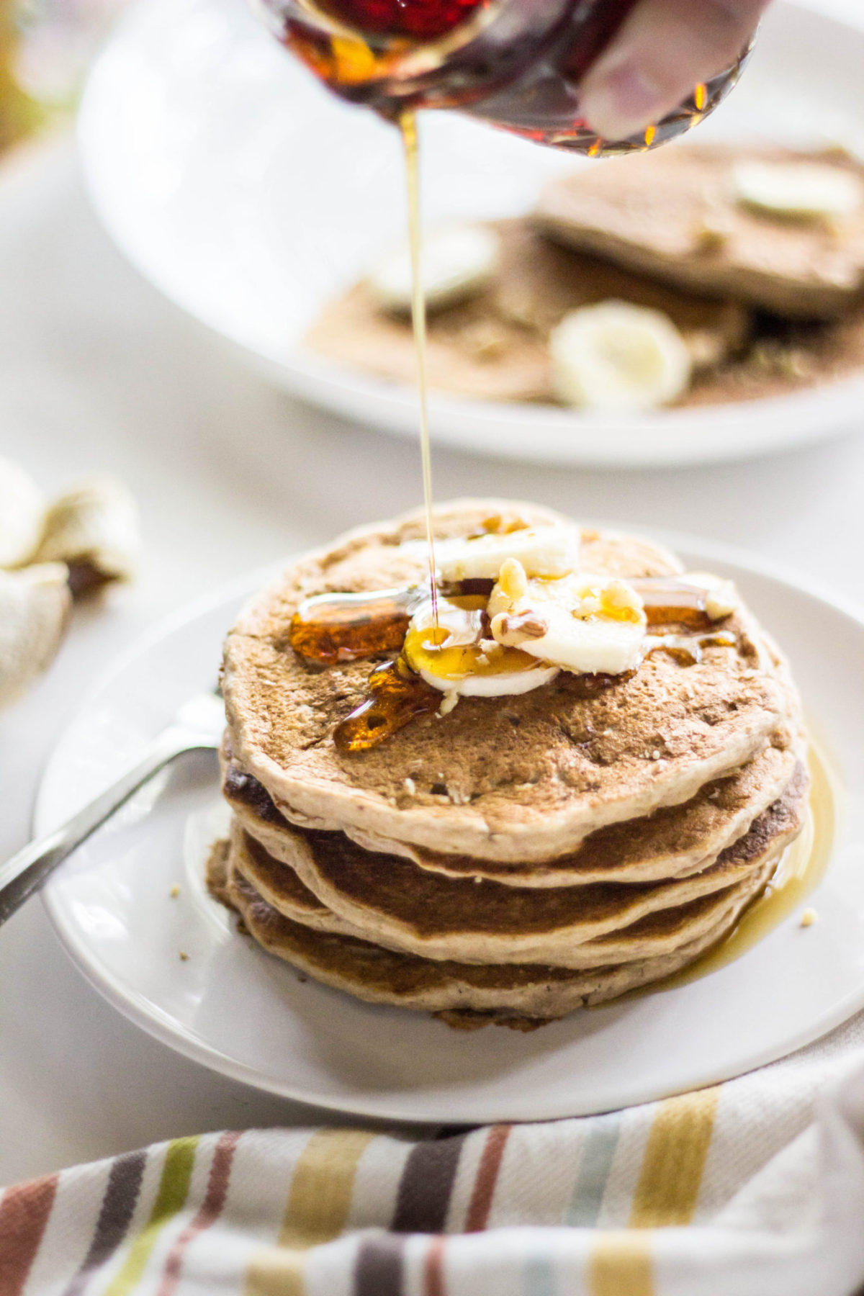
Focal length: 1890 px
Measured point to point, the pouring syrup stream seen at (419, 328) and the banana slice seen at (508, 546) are 50 millimeters apart.
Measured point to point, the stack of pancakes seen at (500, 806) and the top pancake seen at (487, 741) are 18 millimeters apart.
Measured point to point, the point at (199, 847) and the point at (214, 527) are 144 millimeters apart.
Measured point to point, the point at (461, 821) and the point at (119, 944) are 77 millimeters apart.
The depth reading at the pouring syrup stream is 352 millimeters.
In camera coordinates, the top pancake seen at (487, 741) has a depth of 356 millimeters.
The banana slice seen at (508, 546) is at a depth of 377 millimeters.
